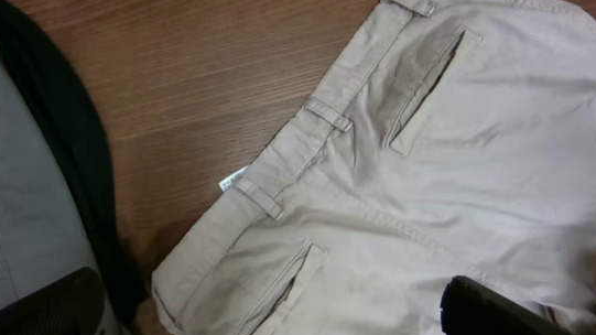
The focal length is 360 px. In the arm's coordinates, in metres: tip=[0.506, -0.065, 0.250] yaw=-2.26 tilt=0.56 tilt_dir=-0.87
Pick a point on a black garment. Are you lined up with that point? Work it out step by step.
Black garment: at (45, 78)
Spot straight below the gripper: (245, 221)
Error right in the picture ≈ -0.179 m
Error up in the picture ≈ 0.126 m
Picture right, in the arm's axes = (cos(yaw), sin(yaw)) = (cos(-2.26), sin(-2.26)) = (-0.636, -0.772)
Picture up, in the arm's axes = (-sin(yaw), cos(yaw)) = (0.772, -0.636)
Move = error right × picture right + error up × picture up = -0.179 × (-0.636, -0.772) + 0.126 × (0.772, -0.636) = (0.211, 0.058) m
New position = tip + move = (0.506, -0.065) + (0.211, 0.058) = (0.717, -0.007) m
Length of the move = √(0.211² + 0.058²) = 0.219 m
Lined up (within 0.02 m)? 0.219 ≥ 0.02, so no
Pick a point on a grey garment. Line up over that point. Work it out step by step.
Grey garment: at (3, 236)
Spot straight below the gripper: (245, 221)
Error right in the picture ≈ -0.201 m
Error up in the picture ≈ -0.011 m
Picture right, in the arm's axes = (cos(yaw), sin(yaw)) = (cos(-2.26), sin(-2.26)) = (-0.636, -0.772)
Picture up, in the arm's axes = (-sin(yaw), cos(yaw)) = (0.772, -0.636)
Move = error right × picture right + error up × picture up = -0.201 × (-0.636, -0.772) + (-0.011) × (0.772, -0.636) = (0.119, 0.162) m
New position = tip + move = (0.506, -0.065) + (0.119, 0.162) = (0.625, 0.097) m
Length of the move = √(0.119² + 0.162²) = 0.201 m
Lined up before the move (within 0.02 m)? 0.201 ≥ 0.02, so no
